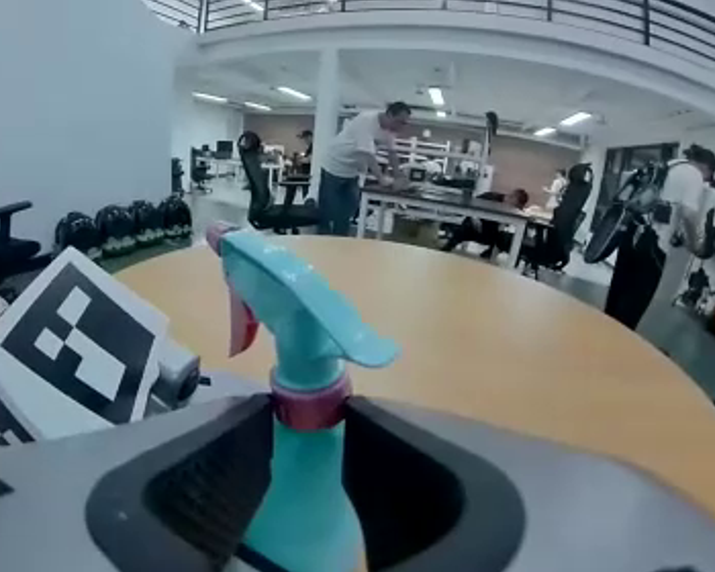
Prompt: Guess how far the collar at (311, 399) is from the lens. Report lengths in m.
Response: 0.100 metres

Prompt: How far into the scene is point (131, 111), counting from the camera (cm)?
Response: 209.0 centimetres

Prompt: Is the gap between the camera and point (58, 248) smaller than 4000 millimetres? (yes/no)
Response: yes

